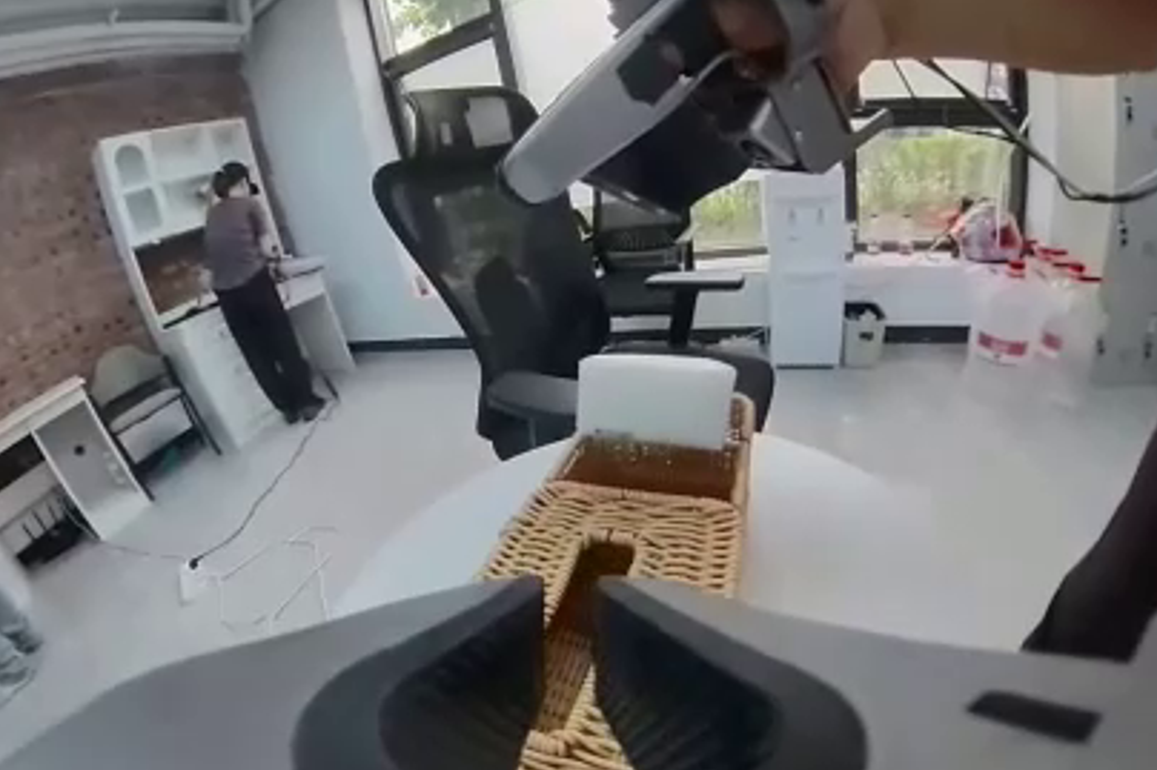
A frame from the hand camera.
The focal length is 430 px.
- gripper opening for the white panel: 5.9 cm.
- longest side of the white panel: 10.8 cm.
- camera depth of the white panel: 28.2 cm.
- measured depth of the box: 22.3 cm.
